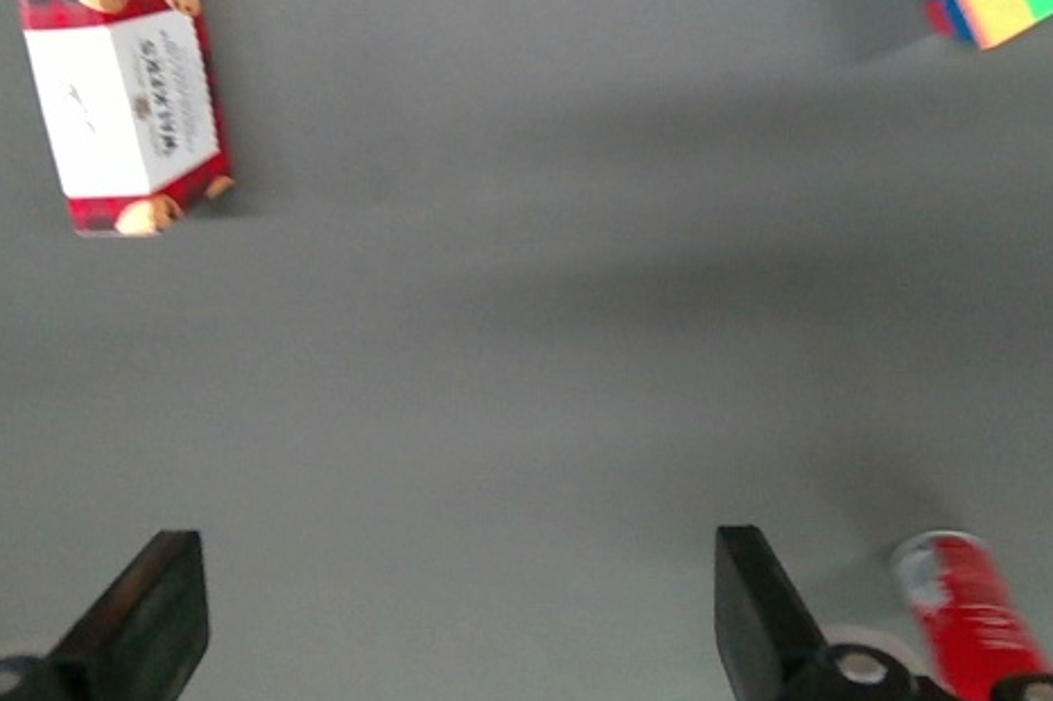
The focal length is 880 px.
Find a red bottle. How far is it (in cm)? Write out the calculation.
Pixel: (963, 611)
Endpoints: (925, 635), (1006, 591)
Size in pixels = sqrt((1006 - 925)^2 + (635 - 591)^2) = 92 px
Physical size: about 5.1 cm
Depth = focal length * physical size / size in pixels = 880 * 5.1 / 92 = 48.8 cm
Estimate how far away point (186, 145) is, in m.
0.422
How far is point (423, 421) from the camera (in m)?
0.514
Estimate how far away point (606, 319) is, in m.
0.481
